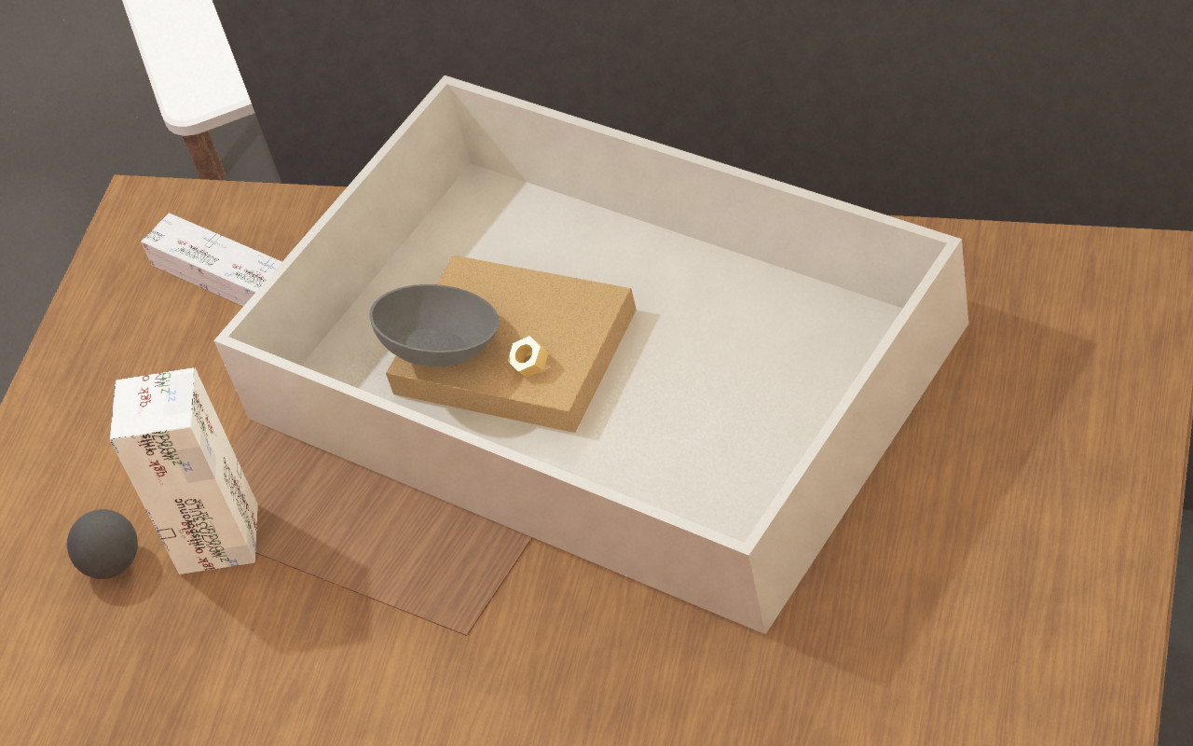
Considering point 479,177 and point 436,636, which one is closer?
point 436,636

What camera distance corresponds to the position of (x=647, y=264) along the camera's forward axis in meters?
2.457

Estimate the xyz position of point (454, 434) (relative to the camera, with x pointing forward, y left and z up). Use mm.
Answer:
(2199, 130, -56)

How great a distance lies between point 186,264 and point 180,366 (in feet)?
0.384

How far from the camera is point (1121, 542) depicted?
2.144 metres

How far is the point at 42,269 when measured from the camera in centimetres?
393.9

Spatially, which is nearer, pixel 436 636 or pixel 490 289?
pixel 436 636

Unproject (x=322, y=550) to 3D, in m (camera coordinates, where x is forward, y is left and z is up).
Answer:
(2.292, 0.260, -0.169)

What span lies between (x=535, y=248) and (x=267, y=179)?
5.167 feet

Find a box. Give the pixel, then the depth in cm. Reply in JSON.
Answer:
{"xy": [185, 470], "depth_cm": 218.6}

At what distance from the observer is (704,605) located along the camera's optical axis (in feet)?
7.114

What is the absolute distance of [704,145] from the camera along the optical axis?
291.9 centimetres

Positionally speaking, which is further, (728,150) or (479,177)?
(728,150)

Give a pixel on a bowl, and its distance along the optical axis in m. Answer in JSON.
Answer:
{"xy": [433, 324], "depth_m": 2.399}

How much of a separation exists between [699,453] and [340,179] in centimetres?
100.1

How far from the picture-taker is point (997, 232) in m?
2.409

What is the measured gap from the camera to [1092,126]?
2745mm

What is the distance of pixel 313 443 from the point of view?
2.376 meters

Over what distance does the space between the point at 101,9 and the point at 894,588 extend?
263.1cm
